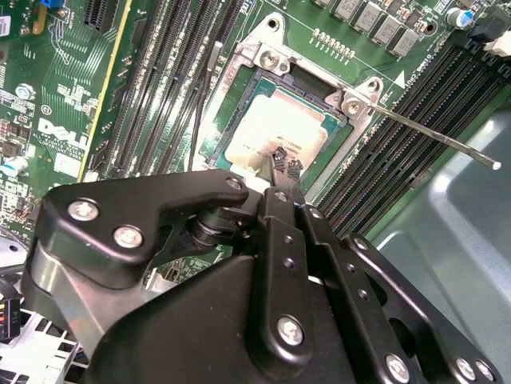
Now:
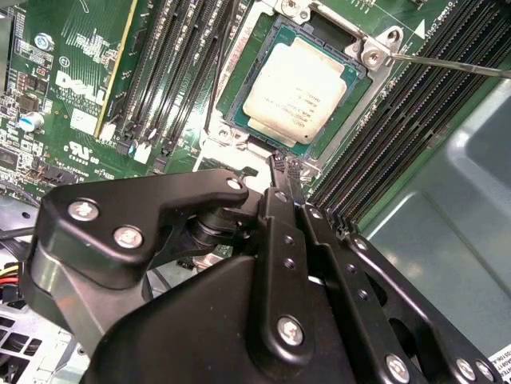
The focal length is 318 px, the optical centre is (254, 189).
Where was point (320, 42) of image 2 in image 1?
[300, 93]
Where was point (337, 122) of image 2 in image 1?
[320, 166]
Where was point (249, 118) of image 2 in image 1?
[231, 163]
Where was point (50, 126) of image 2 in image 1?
[34, 169]
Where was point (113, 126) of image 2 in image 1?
[96, 173]
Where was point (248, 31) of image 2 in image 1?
[228, 82]
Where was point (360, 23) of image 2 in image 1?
[340, 74]
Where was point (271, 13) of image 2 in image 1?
[250, 65]
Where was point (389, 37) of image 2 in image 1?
[369, 86]
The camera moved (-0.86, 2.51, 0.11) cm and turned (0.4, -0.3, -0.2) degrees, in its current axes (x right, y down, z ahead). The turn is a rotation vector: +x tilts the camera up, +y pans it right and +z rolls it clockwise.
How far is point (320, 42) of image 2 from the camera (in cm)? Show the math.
Same point in image 1: (300, 93)
Lens distortion: small
Corrected for the turn = (300, 93) rotated by (-0.4, 0.3, 0.2) degrees = (302, 96)
Disparity in y = 96 - 42 = 54 px
Pixels from centre = 96 - 189 = -93 px
Depth = (focal length * move down - pixels from centre * move ahead) / disparity = (318 * 2.51 - (-93) * 0.11) / 54 = (798.18 - (-10.23)) / 54 = 808.41 / 54 = 15.0 cm
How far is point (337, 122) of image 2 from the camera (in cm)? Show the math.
Same point in image 1: (320, 166)
Lens distortion: small
Corrected for the turn = (320, 166) rotated by (-0.4, 0.3, 0.2) degrees = (322, 168)
Disparity in y = 168 - 122 = 46 px
Pixels from centre = 168 - 189 = -21 px
Depth = (focal length * move down - pixels from centre * move ahead) / disparity = (318 * 2.51 - (-21) * 0.11) / 46 = (798.18 - (-2.31)) / 46 = 800.49 / 46 = 17.4 cm
